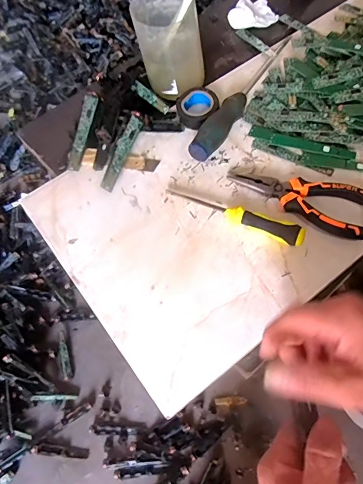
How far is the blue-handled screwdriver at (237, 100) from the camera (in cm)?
47.9
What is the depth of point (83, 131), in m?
0.462
